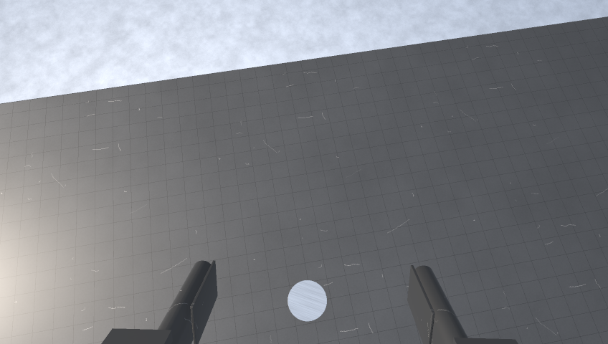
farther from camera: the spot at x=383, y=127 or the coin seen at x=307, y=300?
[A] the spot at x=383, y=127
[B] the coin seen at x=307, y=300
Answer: A
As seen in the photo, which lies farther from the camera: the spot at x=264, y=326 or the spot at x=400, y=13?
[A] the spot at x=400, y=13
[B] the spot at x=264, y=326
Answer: A
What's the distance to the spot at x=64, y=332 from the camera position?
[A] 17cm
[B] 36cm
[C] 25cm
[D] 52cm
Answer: C
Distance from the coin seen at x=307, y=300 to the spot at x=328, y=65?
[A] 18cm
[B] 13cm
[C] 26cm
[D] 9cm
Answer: A
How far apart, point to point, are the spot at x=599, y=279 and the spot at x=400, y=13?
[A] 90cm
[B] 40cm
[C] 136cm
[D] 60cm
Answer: C
